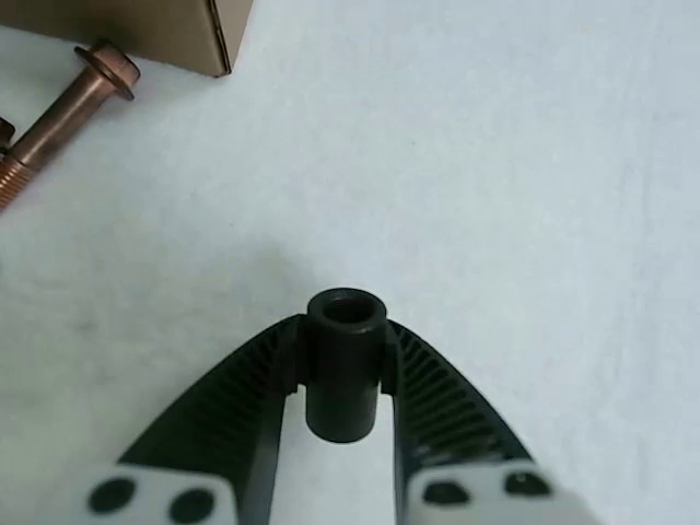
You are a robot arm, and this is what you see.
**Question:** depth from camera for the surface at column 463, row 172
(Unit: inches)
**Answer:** ~7.1 in

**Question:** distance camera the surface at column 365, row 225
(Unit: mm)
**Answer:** ~171 mm

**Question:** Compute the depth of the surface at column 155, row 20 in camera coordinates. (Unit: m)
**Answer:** ~0.152 m

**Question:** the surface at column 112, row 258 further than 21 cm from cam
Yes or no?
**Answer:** no

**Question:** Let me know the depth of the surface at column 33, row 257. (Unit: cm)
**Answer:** ~15.7 cm

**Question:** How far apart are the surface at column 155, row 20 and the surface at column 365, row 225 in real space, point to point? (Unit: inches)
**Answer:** ~3.6 in

